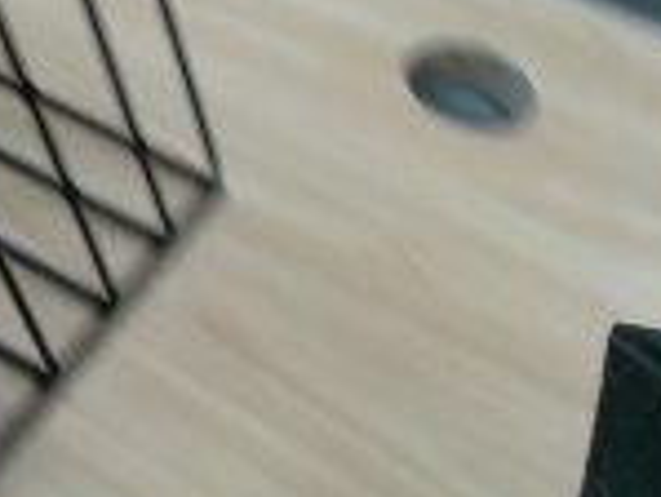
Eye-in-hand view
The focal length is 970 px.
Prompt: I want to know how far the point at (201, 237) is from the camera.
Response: 0.307 m

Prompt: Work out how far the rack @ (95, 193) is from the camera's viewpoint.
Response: 0.308 m

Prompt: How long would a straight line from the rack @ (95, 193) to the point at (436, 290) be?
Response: 0.112 m

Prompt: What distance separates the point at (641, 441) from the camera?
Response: 0.095 m

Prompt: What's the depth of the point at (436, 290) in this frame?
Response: 0.317 m

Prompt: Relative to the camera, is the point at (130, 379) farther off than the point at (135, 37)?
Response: Nope

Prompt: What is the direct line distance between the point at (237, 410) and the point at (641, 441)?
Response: 0.184 m

